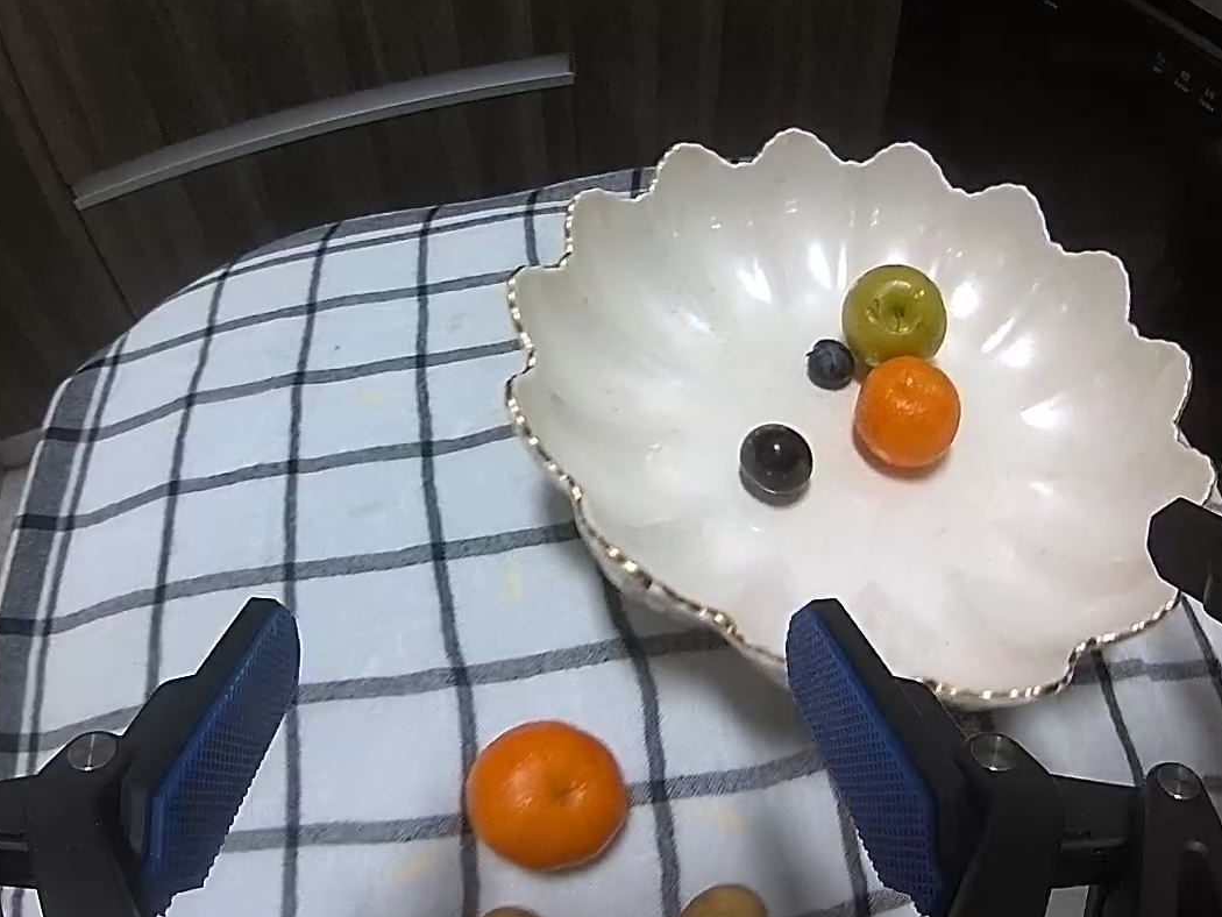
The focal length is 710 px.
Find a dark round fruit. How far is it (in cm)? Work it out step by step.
Location: (773, 461)
Edge pixels: (775, 424), (775, 503)
Size in pixels = 503 - 424 = 79 px
Actual size ≈ 3.0 cm
Depth = focal length × actual size / size in pixels = 710 × 3.0 / 79 = 27.0 cm
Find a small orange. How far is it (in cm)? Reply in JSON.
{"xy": [547, 797], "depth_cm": 17.8}
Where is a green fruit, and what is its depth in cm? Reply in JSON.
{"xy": [889, 310], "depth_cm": 27.2}
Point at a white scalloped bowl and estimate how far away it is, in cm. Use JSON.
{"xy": [682, 304], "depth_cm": 32.7}
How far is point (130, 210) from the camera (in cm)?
70.1
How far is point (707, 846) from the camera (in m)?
0.191
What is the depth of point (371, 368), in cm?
33.9
